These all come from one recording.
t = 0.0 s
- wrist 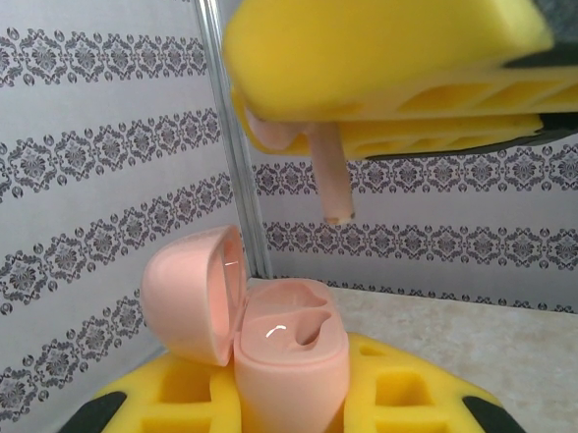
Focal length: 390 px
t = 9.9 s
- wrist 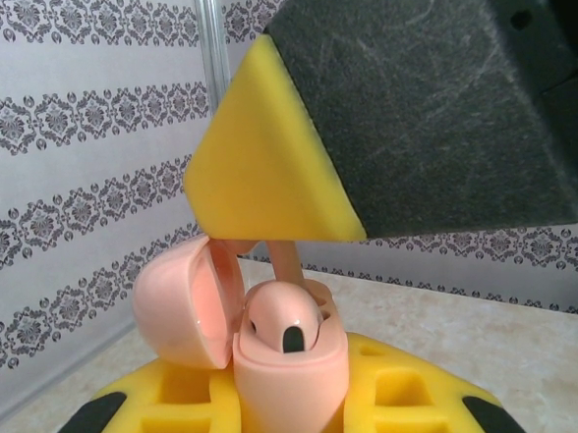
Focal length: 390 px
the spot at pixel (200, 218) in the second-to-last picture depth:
768 millimetres.
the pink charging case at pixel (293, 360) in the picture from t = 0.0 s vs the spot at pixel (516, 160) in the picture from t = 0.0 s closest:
The pink charging case at pixel (293, 360) in the picture from t = 0.0 s.
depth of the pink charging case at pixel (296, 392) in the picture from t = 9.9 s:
60 millimetres.
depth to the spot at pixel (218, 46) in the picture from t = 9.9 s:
759 millimetres.
